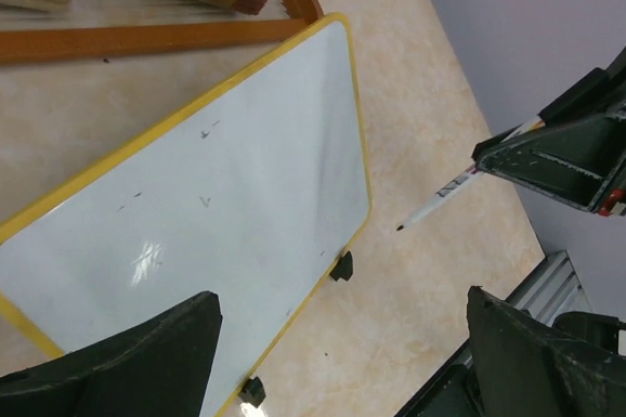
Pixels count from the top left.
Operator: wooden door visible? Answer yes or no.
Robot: No.
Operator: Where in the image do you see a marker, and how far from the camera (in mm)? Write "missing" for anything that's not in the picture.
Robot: (441,196), 313 millimetres
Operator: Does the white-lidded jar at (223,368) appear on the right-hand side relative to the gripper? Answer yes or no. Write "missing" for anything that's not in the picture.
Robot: missing
